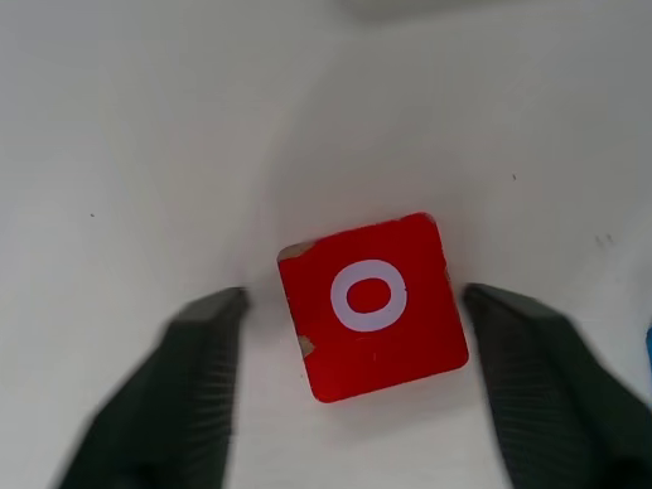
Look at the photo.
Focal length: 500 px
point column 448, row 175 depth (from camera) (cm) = 11
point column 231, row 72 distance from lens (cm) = 11
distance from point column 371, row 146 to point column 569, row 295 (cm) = 5
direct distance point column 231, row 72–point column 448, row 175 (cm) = 5
